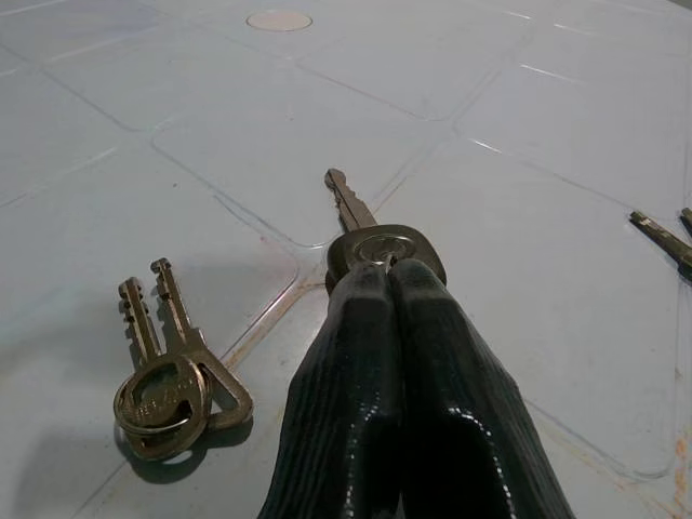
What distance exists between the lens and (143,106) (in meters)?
0.206

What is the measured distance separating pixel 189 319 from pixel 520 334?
90 mm

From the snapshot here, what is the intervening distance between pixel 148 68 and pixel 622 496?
10.58 inches

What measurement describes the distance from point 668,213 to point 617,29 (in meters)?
0.226

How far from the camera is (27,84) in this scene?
0.218 m

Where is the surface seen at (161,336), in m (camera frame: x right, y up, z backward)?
(-0.049, -0.022, -0.115)

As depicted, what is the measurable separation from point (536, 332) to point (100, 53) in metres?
0.271

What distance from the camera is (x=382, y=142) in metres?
0.190

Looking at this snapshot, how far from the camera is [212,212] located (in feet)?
0.496

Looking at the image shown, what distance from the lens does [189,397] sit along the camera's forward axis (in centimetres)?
9.8

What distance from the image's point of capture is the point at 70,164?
0.555ft

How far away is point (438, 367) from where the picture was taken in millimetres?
63

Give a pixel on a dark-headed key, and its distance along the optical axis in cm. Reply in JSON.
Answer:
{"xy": [378, 247], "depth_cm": 13.7}

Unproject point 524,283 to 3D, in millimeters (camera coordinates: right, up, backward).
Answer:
(54, -10, -133)

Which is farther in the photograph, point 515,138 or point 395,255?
point 515,138

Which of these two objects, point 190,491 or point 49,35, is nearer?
point 190,491

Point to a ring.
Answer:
[174, 378]

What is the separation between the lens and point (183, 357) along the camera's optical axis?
10.4 cm

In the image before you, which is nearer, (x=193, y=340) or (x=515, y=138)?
(x=193, y=340)
